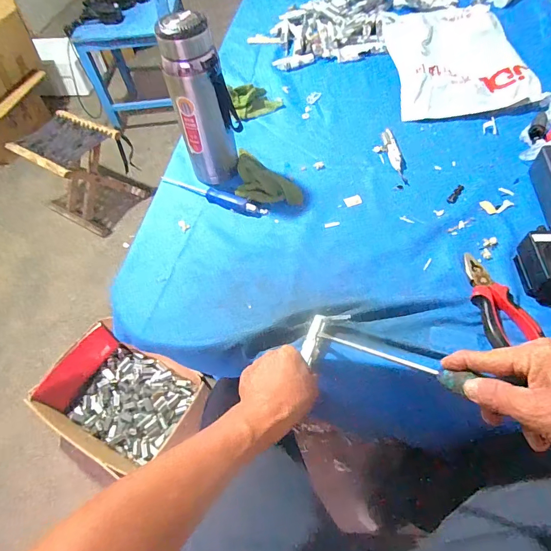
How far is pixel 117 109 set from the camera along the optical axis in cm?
178.1

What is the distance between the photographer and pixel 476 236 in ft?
1.758

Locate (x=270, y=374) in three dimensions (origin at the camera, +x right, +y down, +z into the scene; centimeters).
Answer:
(-0.5, 10.5, 40.0)

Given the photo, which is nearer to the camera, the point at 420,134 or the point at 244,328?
the point at 244,328

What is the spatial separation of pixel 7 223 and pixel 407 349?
1.763 metres

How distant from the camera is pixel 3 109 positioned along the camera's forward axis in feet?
5.350

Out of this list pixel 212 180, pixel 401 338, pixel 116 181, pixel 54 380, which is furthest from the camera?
pixel 116 181

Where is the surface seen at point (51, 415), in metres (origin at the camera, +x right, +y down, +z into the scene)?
(-0.572, 0.359, 0.969)

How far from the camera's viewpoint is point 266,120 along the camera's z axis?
74.2cm

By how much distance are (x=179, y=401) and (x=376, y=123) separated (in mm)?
845

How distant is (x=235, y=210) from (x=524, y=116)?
1.754 ft

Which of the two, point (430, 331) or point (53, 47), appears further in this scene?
point (53, 47)

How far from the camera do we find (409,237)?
1.798 ft

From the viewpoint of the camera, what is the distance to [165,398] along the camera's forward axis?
3.429ft

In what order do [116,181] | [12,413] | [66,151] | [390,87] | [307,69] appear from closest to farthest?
[390,87], [307,69], [12,413], [66,151], [116,181]

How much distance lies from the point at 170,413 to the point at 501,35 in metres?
1.180

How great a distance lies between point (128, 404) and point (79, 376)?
162 millimetres

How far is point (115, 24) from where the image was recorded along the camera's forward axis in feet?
5.092

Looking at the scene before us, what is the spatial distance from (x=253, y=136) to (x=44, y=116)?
1731 millimetres

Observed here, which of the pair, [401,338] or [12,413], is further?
[12,413]

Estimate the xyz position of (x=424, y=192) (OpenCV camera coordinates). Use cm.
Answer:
(23.3, -13.0, 59.5)

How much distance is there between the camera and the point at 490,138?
2.139 ft

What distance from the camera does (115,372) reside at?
1.104 meters
